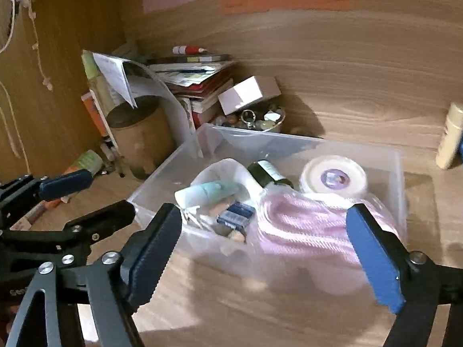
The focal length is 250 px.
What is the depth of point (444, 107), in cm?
30.1
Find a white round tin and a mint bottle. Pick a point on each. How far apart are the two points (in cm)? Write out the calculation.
White round tin: pixel (332, 178), depth ~ 23.5 cm
Mint bottle: pixel (210, 190), depth ~ 25.0 cm
Offset across the image ~ 12.4 cm
Depth offset = 25.0 - 23.5 = 1.5 cm
Distance = sqrt(offset across the image**2 + depth offset**2) = sqrt(12.4**2 + 1.5**2) = 12.5 cm
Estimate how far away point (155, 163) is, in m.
0.342
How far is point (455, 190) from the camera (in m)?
0.266
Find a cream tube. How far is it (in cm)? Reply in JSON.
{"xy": [452, 134], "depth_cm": 26.8}
